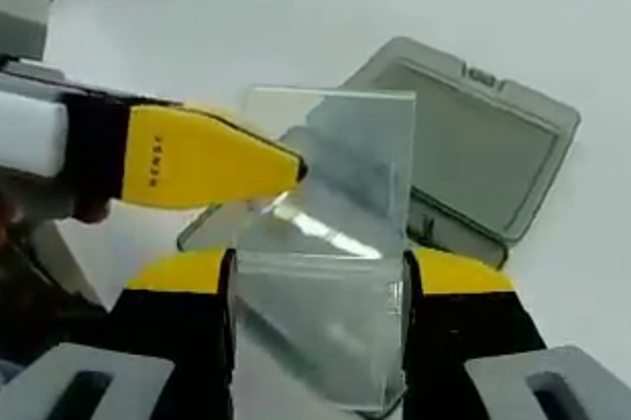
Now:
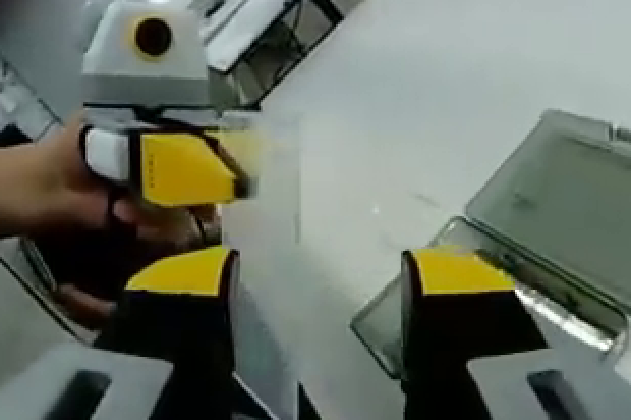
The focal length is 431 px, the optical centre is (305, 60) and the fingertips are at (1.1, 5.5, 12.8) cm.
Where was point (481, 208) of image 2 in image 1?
[322, 121]
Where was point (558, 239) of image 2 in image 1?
[414, 163]
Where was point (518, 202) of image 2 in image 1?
[361, 121]
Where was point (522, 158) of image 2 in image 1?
[365, 77]
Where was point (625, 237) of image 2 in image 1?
[482, 171]
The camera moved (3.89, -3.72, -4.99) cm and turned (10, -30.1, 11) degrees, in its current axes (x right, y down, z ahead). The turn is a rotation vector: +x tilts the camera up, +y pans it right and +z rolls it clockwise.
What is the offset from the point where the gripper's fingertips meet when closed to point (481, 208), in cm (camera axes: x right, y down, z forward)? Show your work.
Same point in image 1: (322, 121)
Lens distortion: too large to triangulate
Depth ≈ 29.2 cm
Right of the camera ≈ 13.3 cm
Down from the camera ≈ 11.2 cm
From the fingertips = (right, down, depth) − fingertips = (13.3, 11.2, 29.2) − (1.1, 5.5, 12.8) = (12.2, 5.7, 16.4) cm
Is that point where the fingertips would close? no
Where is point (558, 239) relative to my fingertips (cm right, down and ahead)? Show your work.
Same point in image 1: (414, 163)
Lens distortion: too large to triangulate
Depth ≈ 23.5 cm
Right of the camera ≈ 17.0 cm
Down from the camera ≈ 12.0 cm
From the fingertips = (right, down, depth) − fingertips = (17.0, 12.0, 23.5) − (1.1, 5.5, 12.8) = (15.9, 6.5, 10.7) cm
Is that point where the fingertips would close? no
